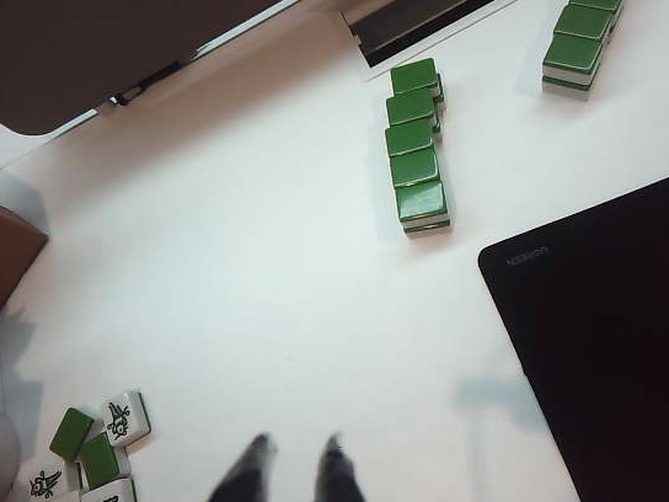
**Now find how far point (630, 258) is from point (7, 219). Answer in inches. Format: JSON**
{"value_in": 25.1}

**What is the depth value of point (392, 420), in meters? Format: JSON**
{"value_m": 0.488}

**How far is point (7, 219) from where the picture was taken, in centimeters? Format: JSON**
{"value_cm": 63.6}

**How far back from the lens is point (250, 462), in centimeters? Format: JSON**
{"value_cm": 51.6}

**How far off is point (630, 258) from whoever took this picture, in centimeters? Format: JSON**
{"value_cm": 46.4}

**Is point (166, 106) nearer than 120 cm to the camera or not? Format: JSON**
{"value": true}

